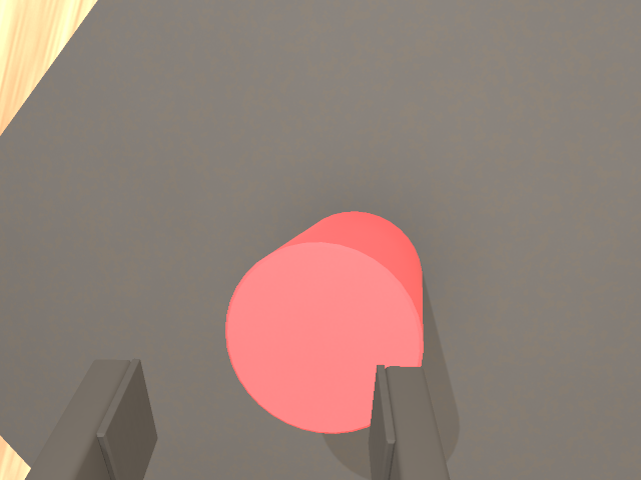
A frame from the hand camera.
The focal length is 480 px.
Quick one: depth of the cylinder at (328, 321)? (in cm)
approx. 13.5 cm
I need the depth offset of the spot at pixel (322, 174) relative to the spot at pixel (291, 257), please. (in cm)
approx. 7.1 cm
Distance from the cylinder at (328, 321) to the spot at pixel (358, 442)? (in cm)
approx. 11.4 cm
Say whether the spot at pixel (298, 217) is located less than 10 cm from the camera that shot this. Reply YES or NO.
NO
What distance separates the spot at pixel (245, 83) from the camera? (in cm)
approx. 20.4 cm
